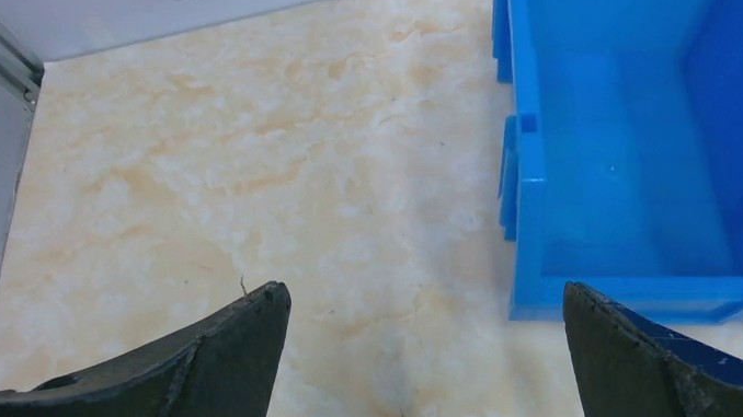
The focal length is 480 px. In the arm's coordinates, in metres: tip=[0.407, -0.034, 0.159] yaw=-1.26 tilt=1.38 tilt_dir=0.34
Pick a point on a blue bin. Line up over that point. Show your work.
Blue bin: pixel (692, 170)
Where the gripper would land: (453, 386)
Gap right in the image ~ 0.163 m
Gap up in the image ~ 0.136 m
Image right, in the arm's axes = (cos(yaw), sin(yaw)) = (cos(-1.26), sin(-1.26)) = (0.306, -0.952)
Image up, in the arm's axes = (-sin(yaw), cos(yaw)) = (0.952, 0.306)
Move = gap right * image right + gap up * image up = 0.163 * (0.306, -0.952) + 0.136 * (0.952, 0.306) = (0.179, -0.114) m
Target = tip + move = (0.407, -0.034) + (0.179, -0.114) = (0.586, -0.148) m
Length of the move = sqrt(0.179**2 + (-0.114)**2) = 0.212 m
Lined up before the move (within 0.02 m)? 0.212 >= 0.02, so no
